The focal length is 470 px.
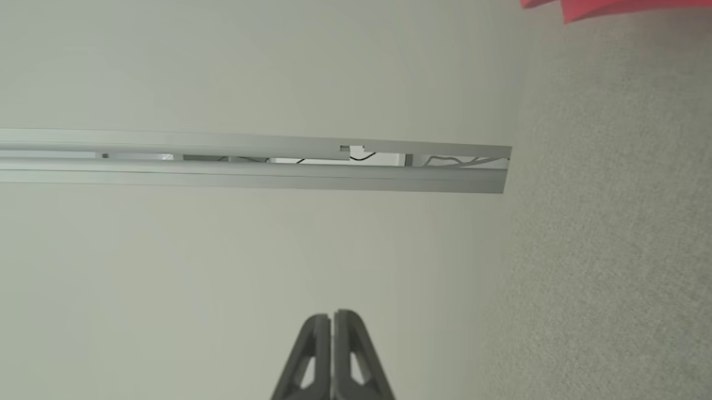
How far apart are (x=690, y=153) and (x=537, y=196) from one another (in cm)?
13.7

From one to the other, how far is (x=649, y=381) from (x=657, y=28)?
0.491ft

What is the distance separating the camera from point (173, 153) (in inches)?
27.15

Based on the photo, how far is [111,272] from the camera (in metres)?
0.72

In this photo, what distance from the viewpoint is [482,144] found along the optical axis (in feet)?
2.29

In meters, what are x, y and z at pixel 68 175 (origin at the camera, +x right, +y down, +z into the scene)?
(-0.428, -0.037, 0.683)

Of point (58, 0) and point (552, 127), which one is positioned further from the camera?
point (58, 0)

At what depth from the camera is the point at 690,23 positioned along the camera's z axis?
0.20 metres

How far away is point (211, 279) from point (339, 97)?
342mm

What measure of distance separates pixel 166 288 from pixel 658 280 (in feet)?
2.30

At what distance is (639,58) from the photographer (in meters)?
0.23

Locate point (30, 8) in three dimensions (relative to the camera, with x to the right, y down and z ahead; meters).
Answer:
(-0.432, -0.253, 0.637)

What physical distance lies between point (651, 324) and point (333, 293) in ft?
1.91

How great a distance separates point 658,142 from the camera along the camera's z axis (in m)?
0.20

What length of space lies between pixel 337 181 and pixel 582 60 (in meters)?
0.45

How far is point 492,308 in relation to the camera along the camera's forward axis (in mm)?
387

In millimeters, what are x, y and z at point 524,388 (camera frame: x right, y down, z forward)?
(113, 125, 300)

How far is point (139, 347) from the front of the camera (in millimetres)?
751

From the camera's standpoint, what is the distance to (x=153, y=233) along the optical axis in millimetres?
713
